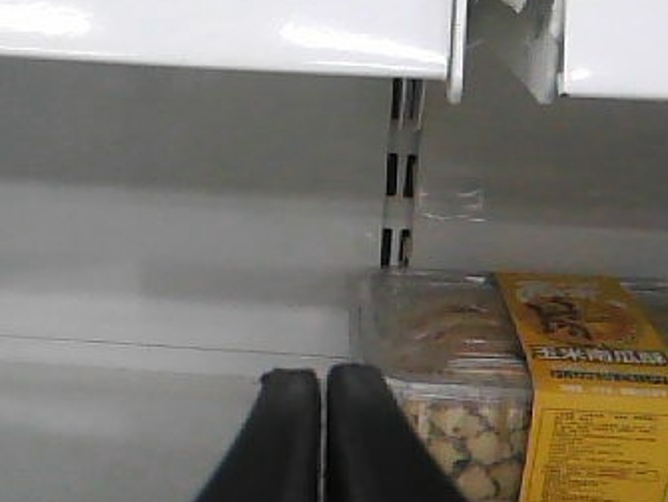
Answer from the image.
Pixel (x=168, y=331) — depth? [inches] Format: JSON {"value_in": 25.6}
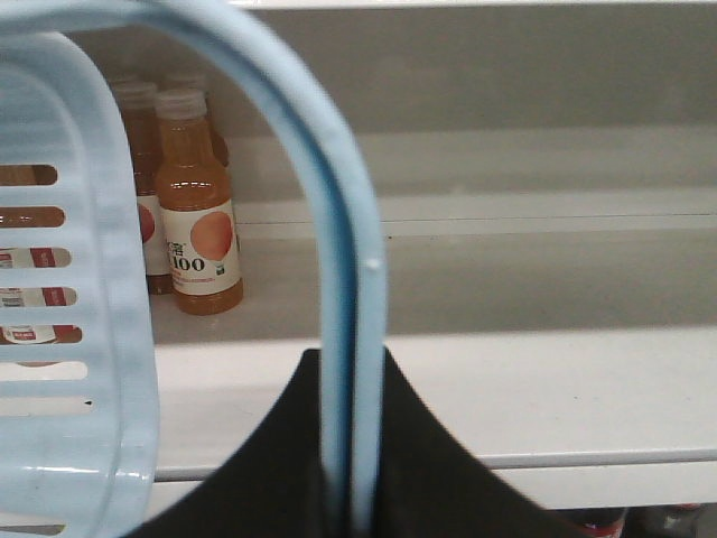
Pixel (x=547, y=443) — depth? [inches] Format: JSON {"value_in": 14.7}
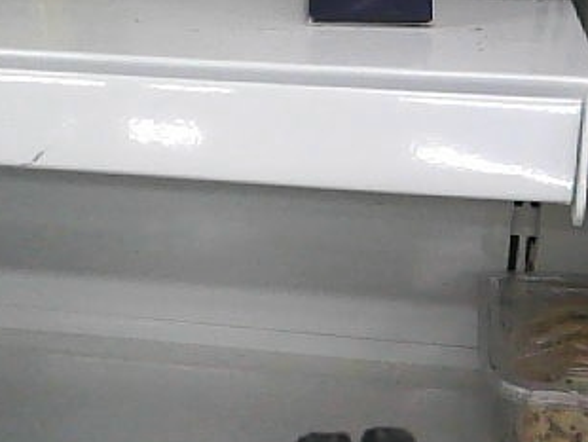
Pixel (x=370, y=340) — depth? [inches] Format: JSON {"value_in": 27.2}
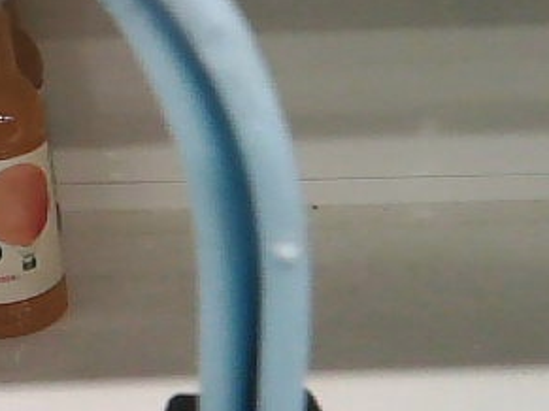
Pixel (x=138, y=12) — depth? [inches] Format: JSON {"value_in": 3.2}
